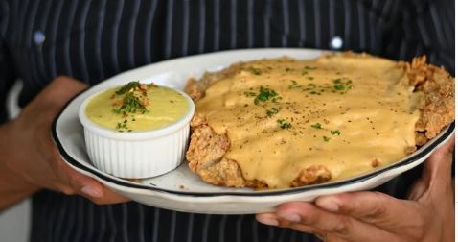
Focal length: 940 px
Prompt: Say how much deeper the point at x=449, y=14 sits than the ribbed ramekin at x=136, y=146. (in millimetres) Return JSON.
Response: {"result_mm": 126}

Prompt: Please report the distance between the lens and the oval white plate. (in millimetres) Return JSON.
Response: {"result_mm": 773}

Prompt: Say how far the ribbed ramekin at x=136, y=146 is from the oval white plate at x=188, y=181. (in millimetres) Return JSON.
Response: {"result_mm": 53}

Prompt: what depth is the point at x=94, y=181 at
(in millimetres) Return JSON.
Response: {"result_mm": 747}

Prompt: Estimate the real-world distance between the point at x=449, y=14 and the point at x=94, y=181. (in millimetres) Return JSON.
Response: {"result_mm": 373}

